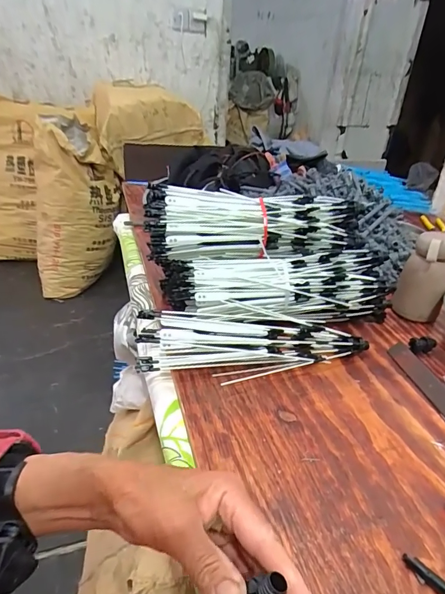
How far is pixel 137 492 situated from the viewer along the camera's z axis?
25.5cm

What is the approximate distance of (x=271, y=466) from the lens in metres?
0.41

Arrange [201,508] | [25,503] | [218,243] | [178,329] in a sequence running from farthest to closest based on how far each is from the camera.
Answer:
[218,243] → [178,329] → [25,503] → [201,508]

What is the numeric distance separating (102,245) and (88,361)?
0.81 meters

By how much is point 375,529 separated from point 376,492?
0.138ft

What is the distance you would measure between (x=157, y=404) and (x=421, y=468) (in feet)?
1.05

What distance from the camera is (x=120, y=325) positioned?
2.974 feet

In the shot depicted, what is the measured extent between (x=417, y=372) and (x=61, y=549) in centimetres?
105.8

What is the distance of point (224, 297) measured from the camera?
1.895ft

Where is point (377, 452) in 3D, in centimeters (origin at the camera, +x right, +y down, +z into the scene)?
(17.5, 17.5, 42.6)

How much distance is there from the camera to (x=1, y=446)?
0.33 meters

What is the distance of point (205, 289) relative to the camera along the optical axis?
571 millimetres

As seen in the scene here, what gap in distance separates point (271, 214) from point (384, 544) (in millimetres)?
446

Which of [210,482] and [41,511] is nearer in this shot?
[210,482]

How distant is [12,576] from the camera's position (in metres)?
0.27

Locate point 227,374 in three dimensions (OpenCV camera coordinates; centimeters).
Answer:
(0.8, 10.4, 53.2)

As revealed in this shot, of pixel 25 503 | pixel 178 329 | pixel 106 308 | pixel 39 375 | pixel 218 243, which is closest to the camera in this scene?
pixel 25 503

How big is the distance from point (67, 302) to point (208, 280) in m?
2.00

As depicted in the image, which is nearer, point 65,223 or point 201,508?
point 201,508

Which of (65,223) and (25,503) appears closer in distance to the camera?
(25,503)

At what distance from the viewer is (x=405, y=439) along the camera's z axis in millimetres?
448

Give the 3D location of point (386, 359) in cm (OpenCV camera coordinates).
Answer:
(24.8, 9.5, 58.0)

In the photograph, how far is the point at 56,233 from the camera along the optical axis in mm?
2287
